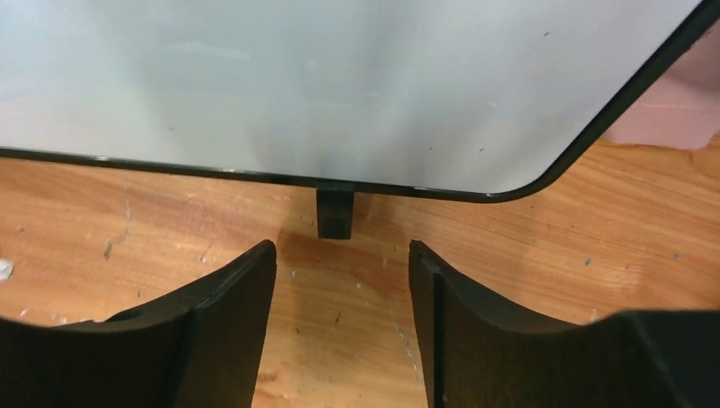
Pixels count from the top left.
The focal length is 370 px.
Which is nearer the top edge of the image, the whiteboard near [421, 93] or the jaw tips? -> the whiteboard near [421, 93]
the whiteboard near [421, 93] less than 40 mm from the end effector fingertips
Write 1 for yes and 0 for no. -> 0
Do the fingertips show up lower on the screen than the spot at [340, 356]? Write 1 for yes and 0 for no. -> 0
